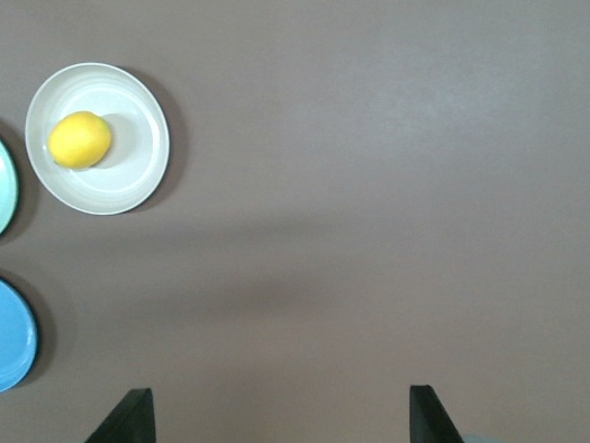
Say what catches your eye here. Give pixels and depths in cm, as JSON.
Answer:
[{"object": "beige plate", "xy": [133, 183], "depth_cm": 60.5}, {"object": "lemon", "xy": [81, 138], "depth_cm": 55.3}]

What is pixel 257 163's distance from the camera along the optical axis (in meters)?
0.592

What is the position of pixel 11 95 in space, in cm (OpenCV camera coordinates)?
(-39.1, -17.5, 61.7)

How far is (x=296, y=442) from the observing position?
648 mm

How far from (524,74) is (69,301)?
704 mm

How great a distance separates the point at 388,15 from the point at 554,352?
0.505 meters

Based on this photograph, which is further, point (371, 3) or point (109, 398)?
point (109, 398)

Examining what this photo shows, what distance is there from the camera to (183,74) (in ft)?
1.923

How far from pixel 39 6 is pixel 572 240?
2.532 ft

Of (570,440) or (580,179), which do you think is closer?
(580,179)

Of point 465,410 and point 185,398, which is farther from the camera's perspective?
point 185,398

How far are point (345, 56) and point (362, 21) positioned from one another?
47mm

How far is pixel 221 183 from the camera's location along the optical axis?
60.2cm

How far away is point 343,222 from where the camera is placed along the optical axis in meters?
0.590

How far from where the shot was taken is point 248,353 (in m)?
0.635

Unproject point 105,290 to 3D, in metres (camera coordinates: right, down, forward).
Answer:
(-0.279, 0.102, 0.646)

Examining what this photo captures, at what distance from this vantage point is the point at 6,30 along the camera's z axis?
60.4cm

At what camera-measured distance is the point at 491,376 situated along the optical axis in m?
0.598
